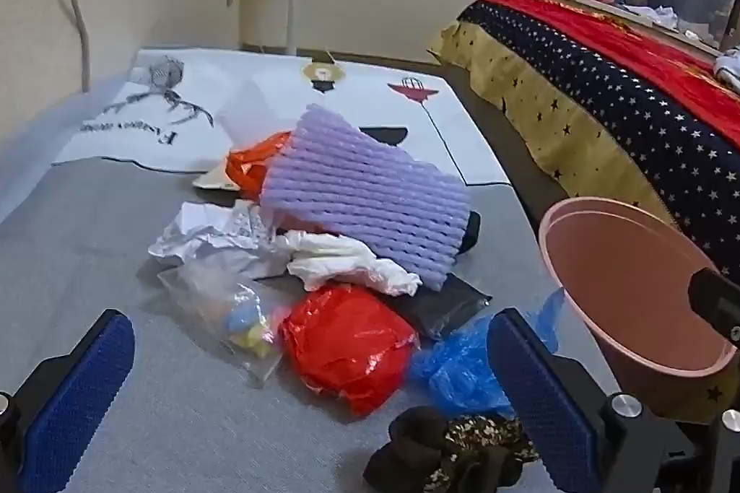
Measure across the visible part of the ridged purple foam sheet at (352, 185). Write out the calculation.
True size ≈ 14.2 cm
Opposite edges: (282, 150), (461, 240)
Size in the image = √((461 − 282)² + (240 − 150)²) = 200 px
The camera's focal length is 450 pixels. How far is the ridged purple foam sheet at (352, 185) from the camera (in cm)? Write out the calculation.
Distance from the camera = focal length × true size ÷ size in the image = 450 × 14.2 ÷ 200 = 31.9 cm
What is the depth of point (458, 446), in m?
0.172
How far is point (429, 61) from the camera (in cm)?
171.7
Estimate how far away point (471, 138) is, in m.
0.502
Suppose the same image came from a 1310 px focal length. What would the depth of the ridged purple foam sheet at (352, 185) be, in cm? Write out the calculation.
Distance from the camera = focal length × true size ÷ size in the image = 1310 × 14.2 ÷ 200 = 93.0 cm
